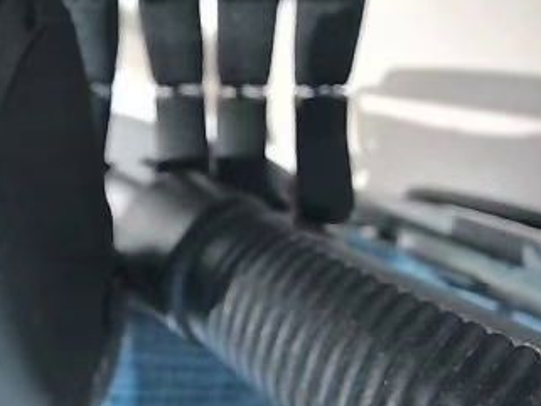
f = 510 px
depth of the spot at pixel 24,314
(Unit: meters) About 0.067 meters.
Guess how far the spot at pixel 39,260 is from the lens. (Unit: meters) Depth: 0.067 meters.
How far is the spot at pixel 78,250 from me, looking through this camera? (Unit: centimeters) 7.6 centimeters, roughly.
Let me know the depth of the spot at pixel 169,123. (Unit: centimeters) The spot at pixel 169,123 sits about 13.8 centimeters away.
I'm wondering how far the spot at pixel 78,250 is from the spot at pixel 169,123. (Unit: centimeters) It comes to 6.9 centimeters.
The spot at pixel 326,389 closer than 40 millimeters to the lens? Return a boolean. false
